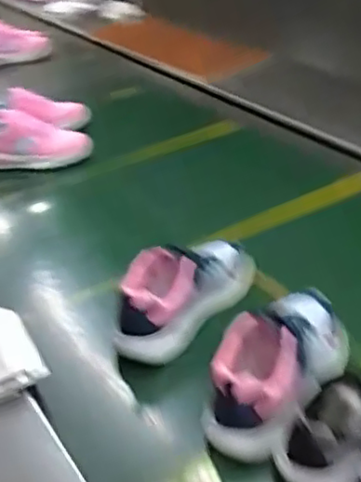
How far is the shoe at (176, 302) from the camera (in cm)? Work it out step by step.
Edges: (118, 353), (238, 245)
True size across the line of sight ≈ 22.1 cm
Size in pixels = √((238 − 118)² + (353 − 245)²) = 161 px
Focal length ≈ 630 px
Distance = focal length × true size ÷ size in pixels = 630 × 22.1 ÷ 161 = 86.5 cm
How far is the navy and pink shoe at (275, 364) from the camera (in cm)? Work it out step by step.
Edges: (330, 301), (208, 441)
True size across the line of sight ≈ 21.6 cm
Size in pixels = √((330 − 208)² + (441 − 301)²) = 186 px
Distance = focal length × true size ÷ size in pixels = 630 × 21.6 ÷ 186 = 73.2 cm
